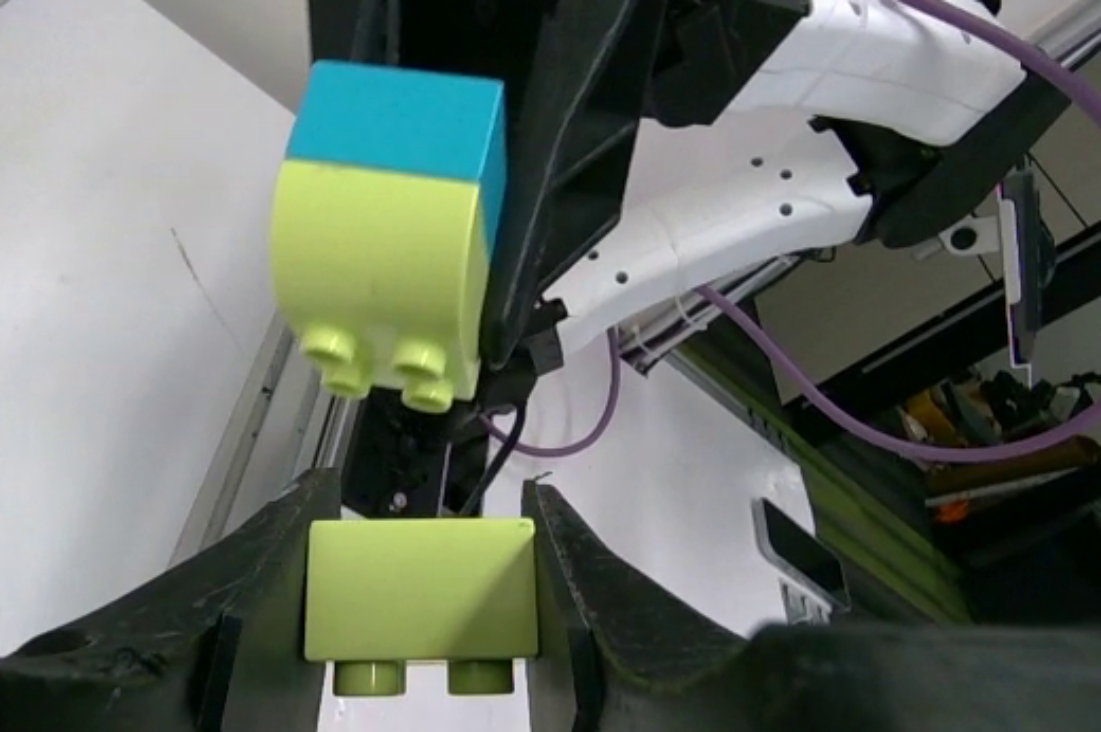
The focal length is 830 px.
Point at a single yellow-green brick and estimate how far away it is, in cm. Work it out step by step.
Location: (420, 606)
Edge pixels: (421, 521), (421, 661)
Size in the image = 661 - 521 = 140 px
True size: about 1.9 cm
Distance = focal length * true size / size in the image = 830 * 1.9 / 140 = 11.3 cm
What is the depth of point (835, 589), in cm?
89.4
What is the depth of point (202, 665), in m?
0.07
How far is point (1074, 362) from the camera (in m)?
3.85
